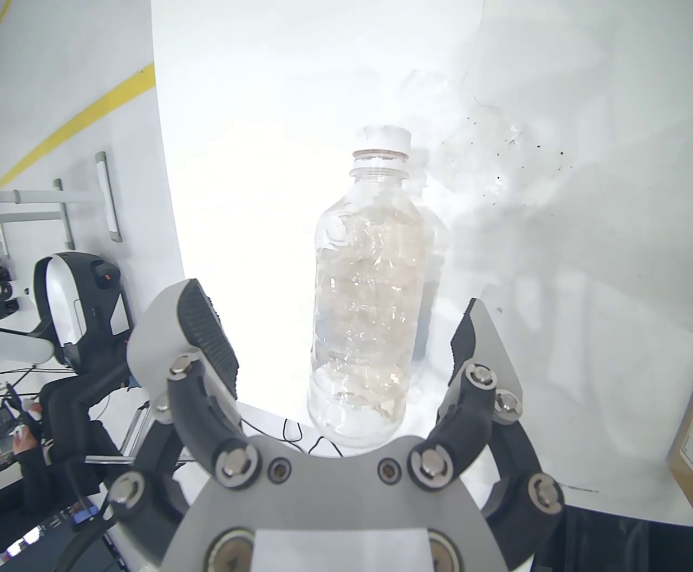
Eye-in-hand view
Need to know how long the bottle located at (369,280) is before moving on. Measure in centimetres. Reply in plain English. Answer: Taking its longest dimension, the bottle located at (369,280) measures about 18 cm.
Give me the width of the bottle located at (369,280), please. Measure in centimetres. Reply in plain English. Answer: Edge to edge, the bottle located at (369,280) spans 6 cm.
